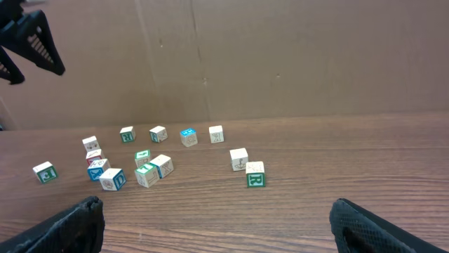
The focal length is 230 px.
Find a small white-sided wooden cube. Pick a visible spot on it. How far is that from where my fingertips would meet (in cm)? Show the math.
Where the fingertips would meet: at (221, 209), depth ≈ 9.5 cm
Small white-sided wooden cube: at (239, 154), depth ≈ 41.9 cm
Ahead = object depth - fingertip depth = 41.9 - 9.5 = 32.4 cm
Right of the fingertips ≈ 3.2 cm
Down from the fingertips ≈ 1.9 cm
Straight-line distance = √(ahead² + right² + down²) = √(32.4² + 3.2² + 1.9²) = 32.6 cm
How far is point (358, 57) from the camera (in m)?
0.529
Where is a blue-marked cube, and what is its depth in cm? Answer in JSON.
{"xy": [100, 165], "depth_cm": 45.2}
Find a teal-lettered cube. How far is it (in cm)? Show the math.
Pixel: (44, 171)
Edges: (41, 164), (49, 181)
Size in the image = √((49 - 41)² + (181 - 164)²) = 19 px
Real size ≈ 3.8 cm
Distance from the camera = focal length · real size / size in the image = 230 · 3.8 / 19 = 46.0 cm
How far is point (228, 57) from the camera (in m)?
0.581
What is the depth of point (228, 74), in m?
0.599
